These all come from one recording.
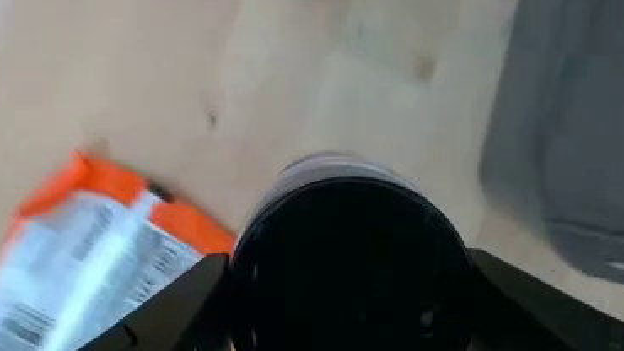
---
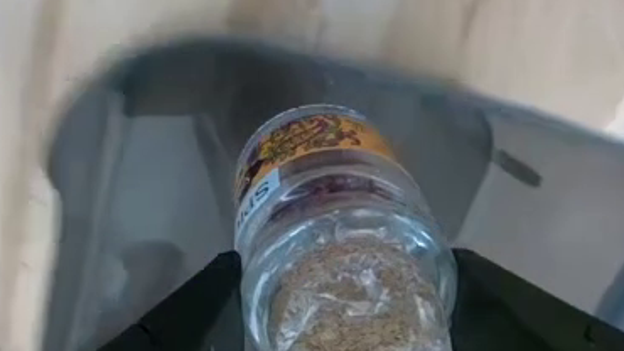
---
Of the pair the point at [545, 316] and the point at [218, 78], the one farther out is the point at [218, 78].
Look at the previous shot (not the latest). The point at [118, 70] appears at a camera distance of 249 mm.
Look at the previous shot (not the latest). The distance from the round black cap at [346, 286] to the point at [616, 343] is 40 mm.
